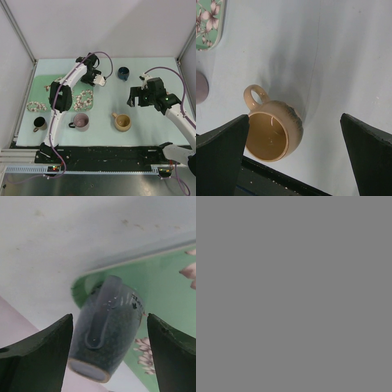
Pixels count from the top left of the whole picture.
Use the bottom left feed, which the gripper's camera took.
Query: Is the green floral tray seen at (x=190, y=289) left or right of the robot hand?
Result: Right
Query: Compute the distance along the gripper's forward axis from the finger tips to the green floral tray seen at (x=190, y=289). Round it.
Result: 3 cm
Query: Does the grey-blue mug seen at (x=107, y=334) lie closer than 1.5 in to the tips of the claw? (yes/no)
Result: Yes
